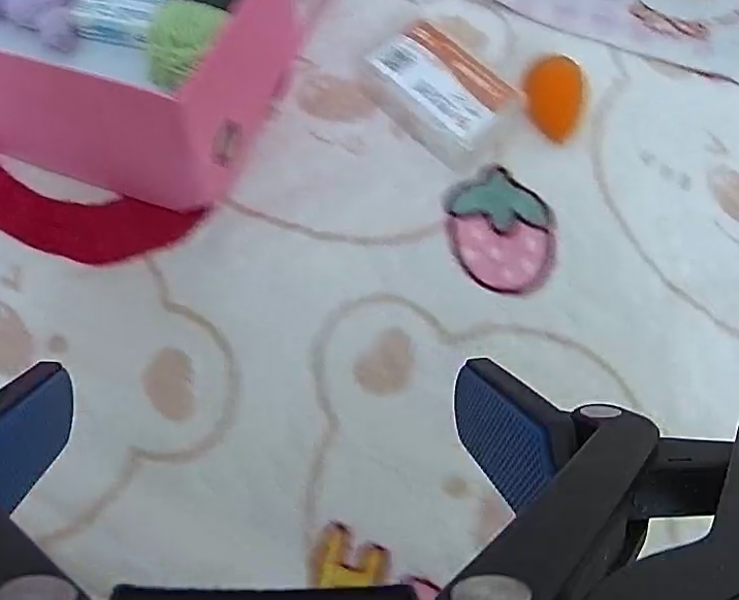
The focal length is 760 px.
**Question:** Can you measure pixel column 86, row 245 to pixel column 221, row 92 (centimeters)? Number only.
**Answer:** 11.8

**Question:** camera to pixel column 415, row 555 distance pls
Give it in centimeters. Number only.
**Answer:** 33.7

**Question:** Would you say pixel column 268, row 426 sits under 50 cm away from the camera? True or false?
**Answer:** true

